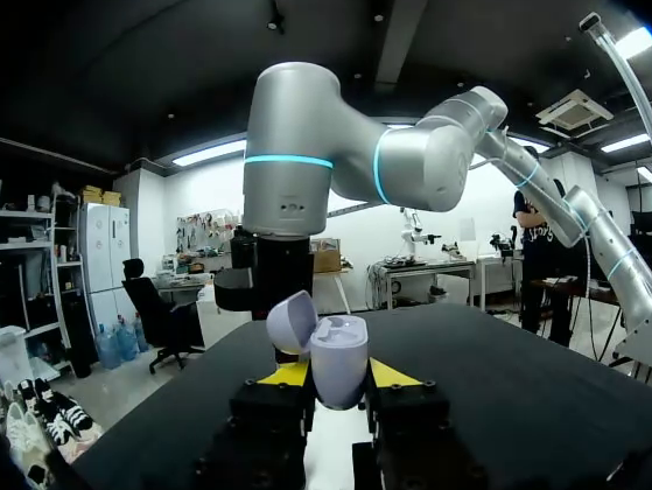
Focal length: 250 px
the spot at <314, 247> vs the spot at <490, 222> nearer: The spot at <314, 247>.
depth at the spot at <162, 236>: 338.3cm.
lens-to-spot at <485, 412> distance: 18.4cm.
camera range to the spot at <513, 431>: 13.7cm.
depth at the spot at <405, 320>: 59.6cm.
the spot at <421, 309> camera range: 67.4cm.
